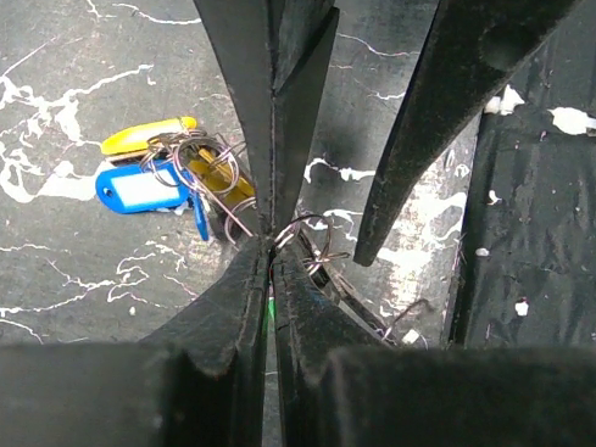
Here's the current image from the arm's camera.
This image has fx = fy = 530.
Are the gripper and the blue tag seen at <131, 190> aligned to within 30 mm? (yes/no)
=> No
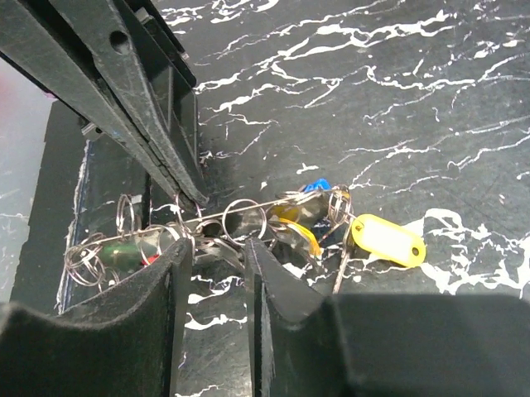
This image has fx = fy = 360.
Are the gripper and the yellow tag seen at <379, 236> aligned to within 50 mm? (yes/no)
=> No
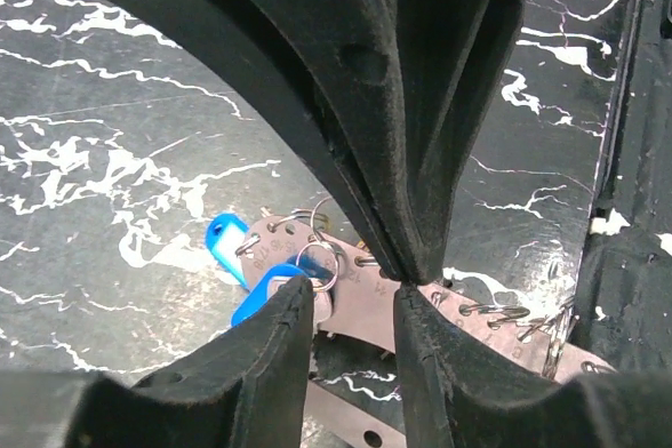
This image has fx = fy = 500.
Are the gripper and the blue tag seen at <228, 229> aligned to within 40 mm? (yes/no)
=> No
